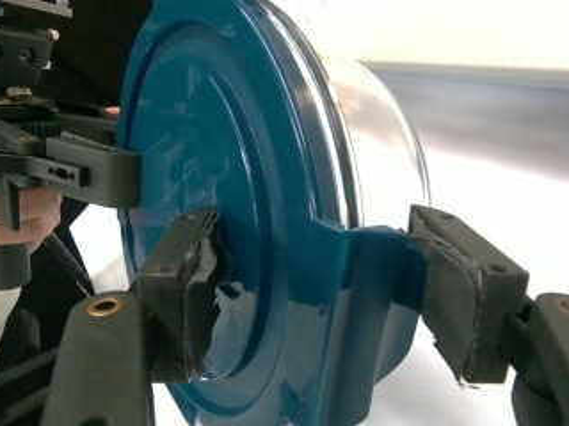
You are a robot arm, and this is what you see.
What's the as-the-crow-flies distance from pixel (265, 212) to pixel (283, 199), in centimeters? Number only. 0.7
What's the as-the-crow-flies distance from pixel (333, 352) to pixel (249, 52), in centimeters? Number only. 6.7
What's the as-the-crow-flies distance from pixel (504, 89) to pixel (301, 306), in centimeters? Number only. 20.6
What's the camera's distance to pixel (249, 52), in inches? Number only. 3.4
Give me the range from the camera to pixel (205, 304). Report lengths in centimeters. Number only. 8.1
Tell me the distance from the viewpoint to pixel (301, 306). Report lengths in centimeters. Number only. 8.1
